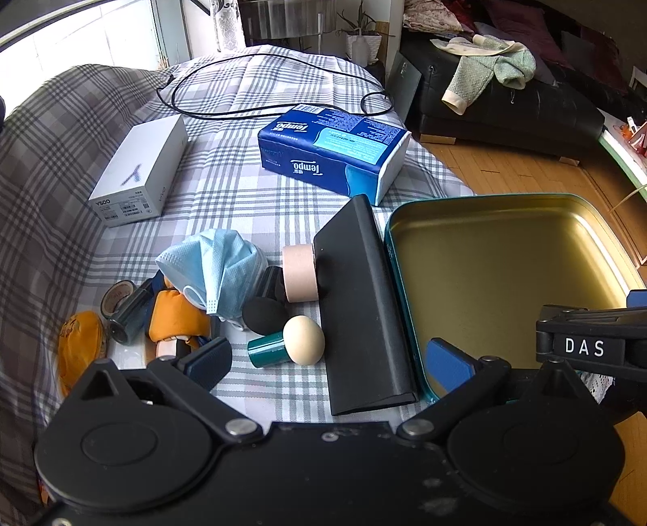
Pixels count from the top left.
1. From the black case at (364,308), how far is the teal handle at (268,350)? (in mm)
Approx. 77mm
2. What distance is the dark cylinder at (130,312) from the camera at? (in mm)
Approx. 212mm
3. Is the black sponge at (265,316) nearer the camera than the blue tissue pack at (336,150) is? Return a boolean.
True
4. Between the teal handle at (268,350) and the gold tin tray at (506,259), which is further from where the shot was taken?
The gold tin tray
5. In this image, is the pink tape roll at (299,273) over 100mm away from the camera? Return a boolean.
True
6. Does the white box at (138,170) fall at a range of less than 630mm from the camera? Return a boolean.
True
